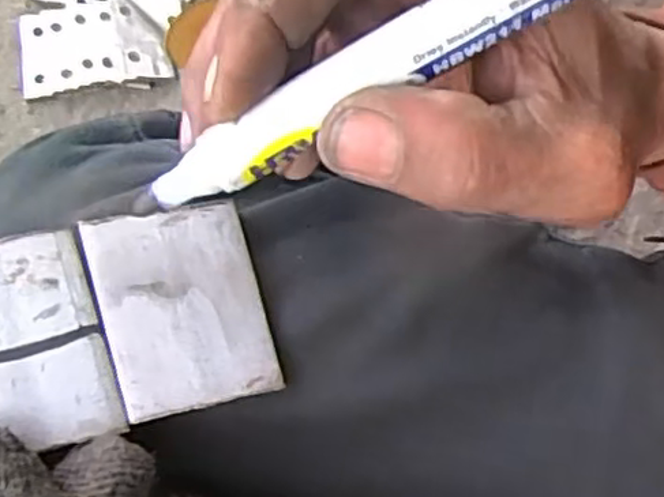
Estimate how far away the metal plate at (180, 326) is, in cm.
21.1
